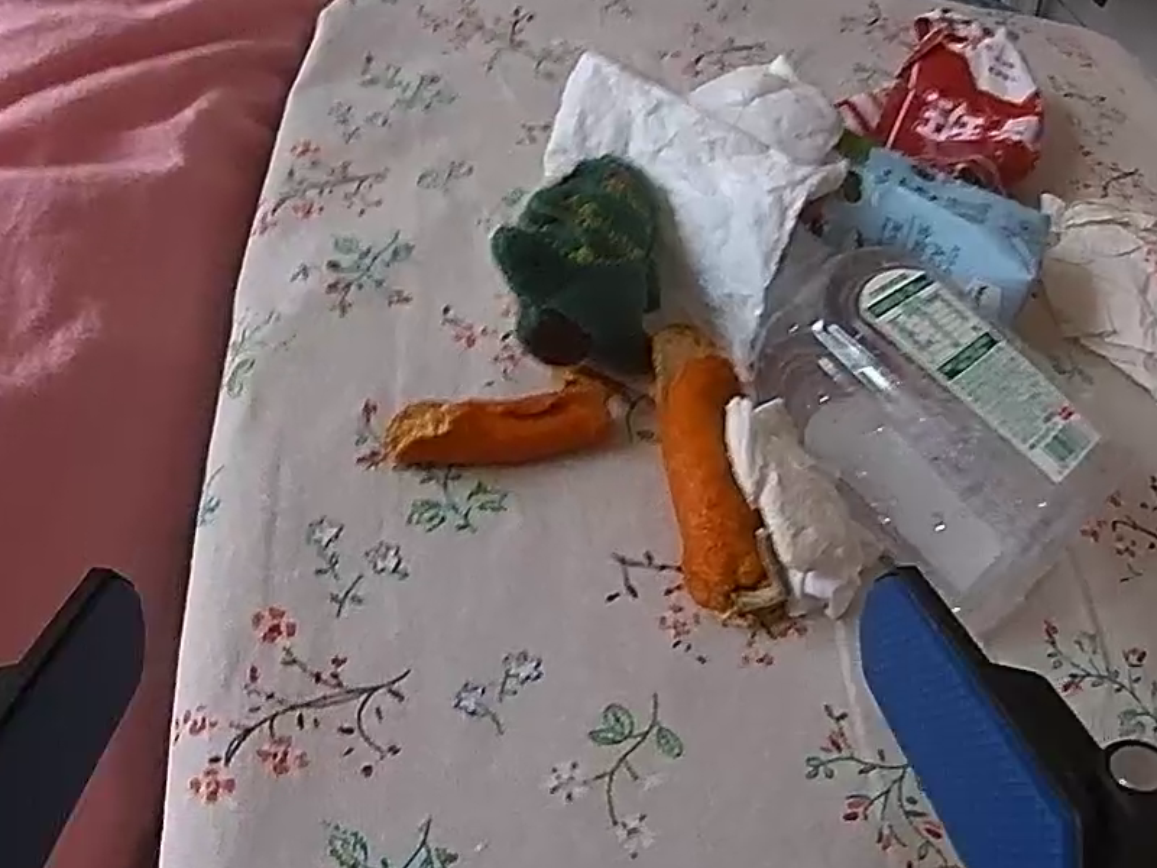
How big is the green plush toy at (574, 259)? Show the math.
Physical size ≈ 5.8 cm
Edges: (570, 364), (578, 163)
Size in the image = √((578 - 570)² + (364 - 163)²) = 201 px
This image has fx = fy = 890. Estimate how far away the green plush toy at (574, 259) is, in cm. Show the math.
Depth = focal length × physical size / size in the image = 890 × 5.8 / 201 = 25.7 cm
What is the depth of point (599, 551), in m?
0.229
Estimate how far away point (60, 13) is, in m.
0.339
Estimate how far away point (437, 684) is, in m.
0.201
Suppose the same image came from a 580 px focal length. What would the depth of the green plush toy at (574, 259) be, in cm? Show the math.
Depth = focal length × physical size / size in the image = 580 × 5.8 / 201 = 16.7 cm
